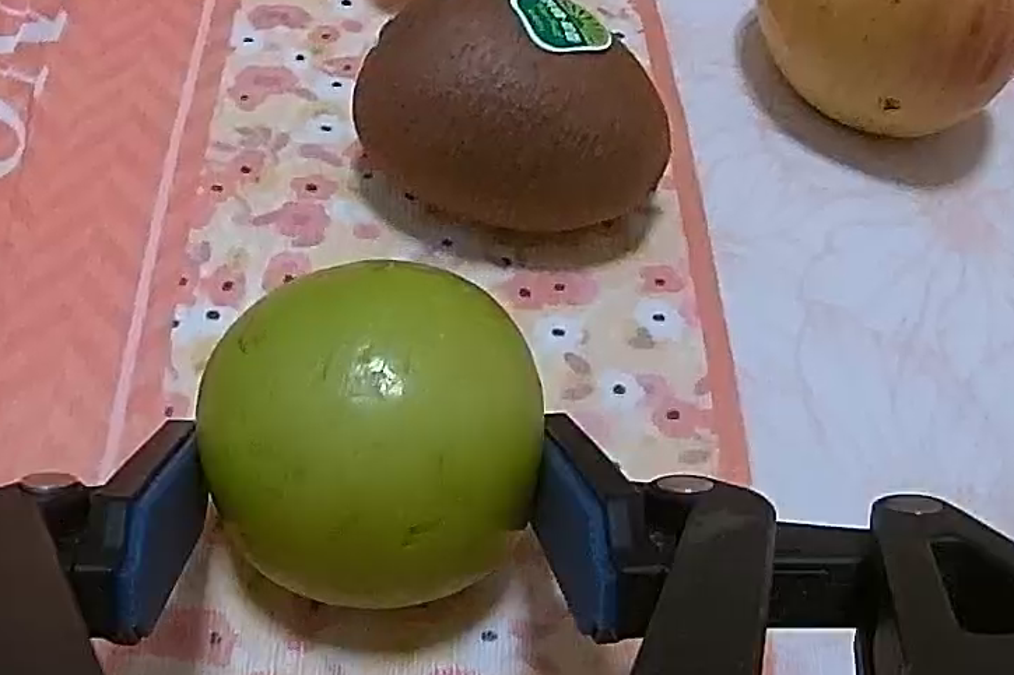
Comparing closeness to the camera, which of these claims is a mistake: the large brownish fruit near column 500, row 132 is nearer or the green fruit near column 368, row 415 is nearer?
The large brownish fruit is nearer

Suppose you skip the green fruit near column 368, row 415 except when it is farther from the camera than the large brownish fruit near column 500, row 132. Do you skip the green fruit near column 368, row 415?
Yes

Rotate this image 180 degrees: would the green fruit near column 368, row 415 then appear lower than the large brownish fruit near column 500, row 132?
No

